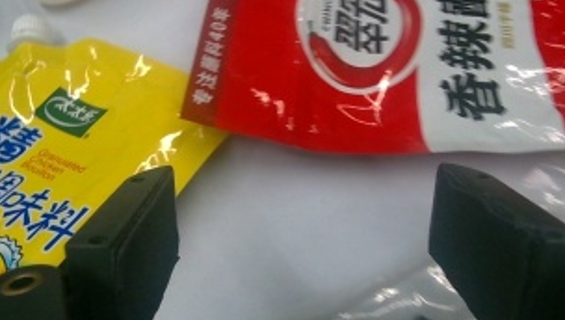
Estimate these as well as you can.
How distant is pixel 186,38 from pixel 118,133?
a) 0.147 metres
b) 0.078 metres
b)
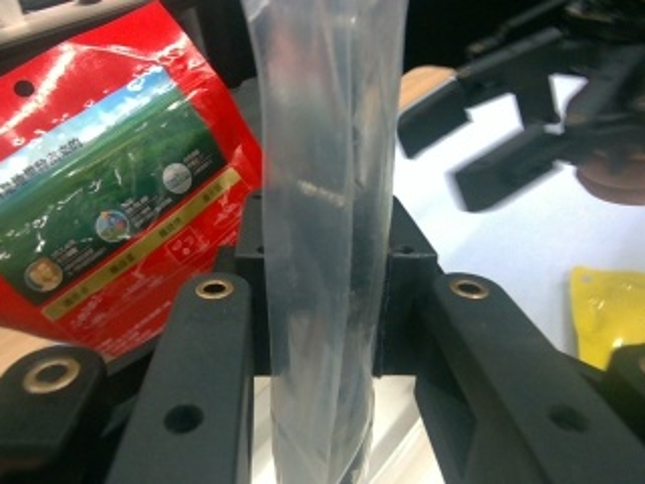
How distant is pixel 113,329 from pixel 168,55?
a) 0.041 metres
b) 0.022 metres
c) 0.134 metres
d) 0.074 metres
c)
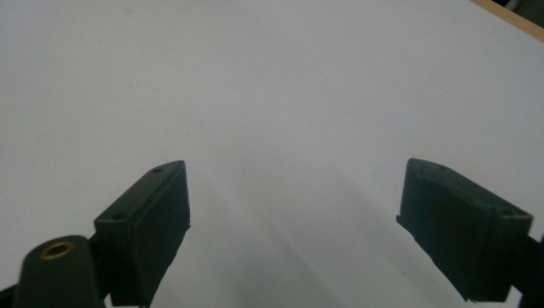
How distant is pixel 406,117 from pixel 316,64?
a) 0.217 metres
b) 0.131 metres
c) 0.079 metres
c)
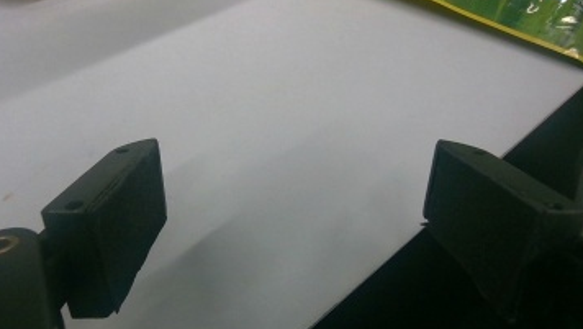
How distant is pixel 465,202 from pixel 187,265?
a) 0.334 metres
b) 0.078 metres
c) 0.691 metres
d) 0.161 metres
b)
